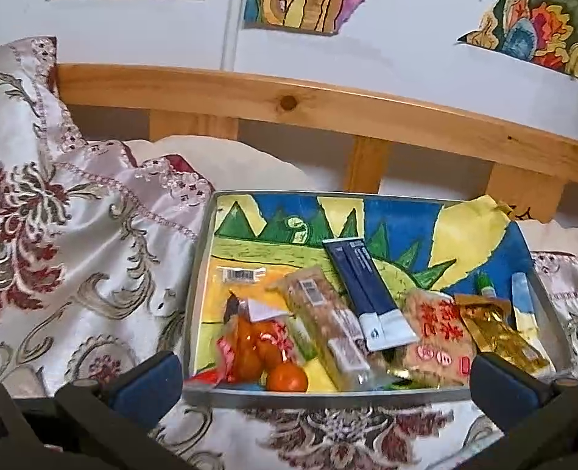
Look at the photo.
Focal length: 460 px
- foreground pick, the gold pack @ (499, 331) vs the wooden bed rail @ (324, 110): gold pack
- foreground pick, the dark blue packet @ (368, 293) vs the orange snack bag @ (257, 349): orange snack bag
- foreground pick, the metal tray @ (324, 398) vs the surface at (103, 257): metal tray @ (324, 398)
- foreground pick, the surface at (519, 95) vs the flowered satin quilt @ (1, 250): flowered satin quilt @ (1, 250)
